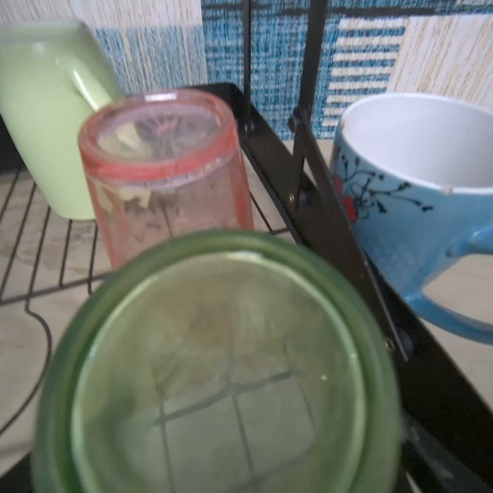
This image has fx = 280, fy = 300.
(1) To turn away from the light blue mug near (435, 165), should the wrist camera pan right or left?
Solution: left
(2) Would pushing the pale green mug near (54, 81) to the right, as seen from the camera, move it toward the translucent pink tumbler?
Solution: yes
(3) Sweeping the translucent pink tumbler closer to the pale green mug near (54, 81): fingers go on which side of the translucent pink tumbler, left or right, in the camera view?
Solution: right
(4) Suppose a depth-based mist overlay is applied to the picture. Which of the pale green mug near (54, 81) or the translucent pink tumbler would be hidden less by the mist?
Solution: the translucent pink tumbler
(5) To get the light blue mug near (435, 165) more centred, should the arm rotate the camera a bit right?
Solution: yes
